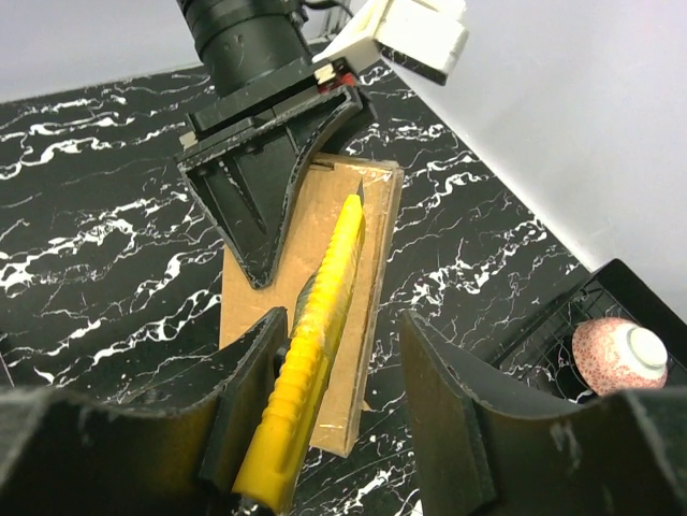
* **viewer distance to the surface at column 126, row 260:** 47.1 cm
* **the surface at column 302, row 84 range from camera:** 21.0 cm
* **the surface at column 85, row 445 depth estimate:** 3.1 cm
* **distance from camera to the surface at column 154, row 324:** 44.3 cm
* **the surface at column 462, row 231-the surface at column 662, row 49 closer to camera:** The surface at column 662, row 49
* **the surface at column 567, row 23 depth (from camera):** 54.4 cm
